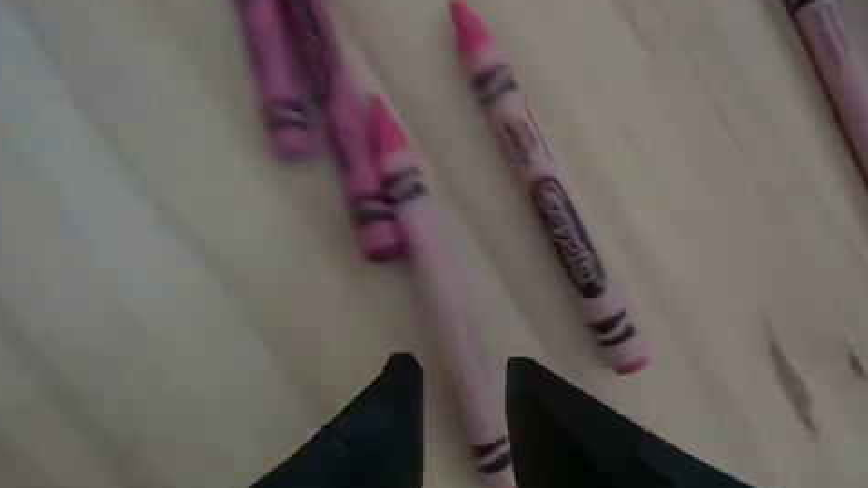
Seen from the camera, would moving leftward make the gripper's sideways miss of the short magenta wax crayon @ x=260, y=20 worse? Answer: No.
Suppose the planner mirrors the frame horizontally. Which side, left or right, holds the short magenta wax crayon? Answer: Right.
